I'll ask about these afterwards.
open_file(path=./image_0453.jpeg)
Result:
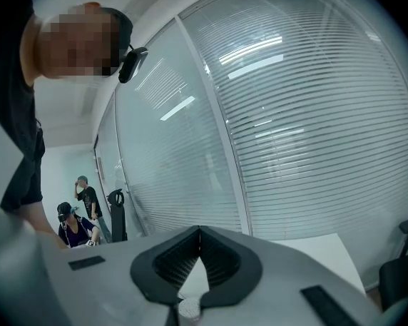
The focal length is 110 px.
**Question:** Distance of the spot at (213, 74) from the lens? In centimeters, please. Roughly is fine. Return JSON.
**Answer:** {"answer_cm": 40}

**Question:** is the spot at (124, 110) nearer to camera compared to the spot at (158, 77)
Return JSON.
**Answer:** {"answer": false}

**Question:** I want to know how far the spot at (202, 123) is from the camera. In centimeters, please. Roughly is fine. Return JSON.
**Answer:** {"answer_cm": 46}

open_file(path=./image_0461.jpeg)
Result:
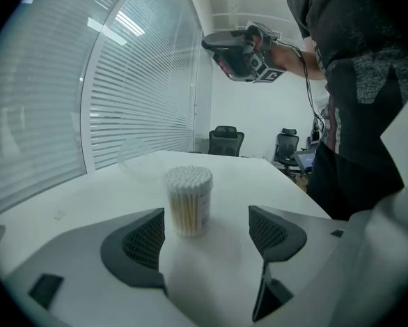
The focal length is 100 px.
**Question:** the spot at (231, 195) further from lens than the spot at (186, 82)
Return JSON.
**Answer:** {"answer": false}

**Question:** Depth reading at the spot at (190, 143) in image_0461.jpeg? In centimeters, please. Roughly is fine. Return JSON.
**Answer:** {"answer_cm": 118}

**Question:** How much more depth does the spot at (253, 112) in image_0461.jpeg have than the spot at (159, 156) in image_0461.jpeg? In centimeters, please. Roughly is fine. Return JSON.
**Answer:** {"answer_cm": 151}

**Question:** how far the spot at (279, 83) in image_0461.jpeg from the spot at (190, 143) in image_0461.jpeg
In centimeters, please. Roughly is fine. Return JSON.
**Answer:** {"answer_cm": 253}

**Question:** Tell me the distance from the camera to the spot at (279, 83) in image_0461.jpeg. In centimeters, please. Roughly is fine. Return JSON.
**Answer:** {"answer_cm": 169}

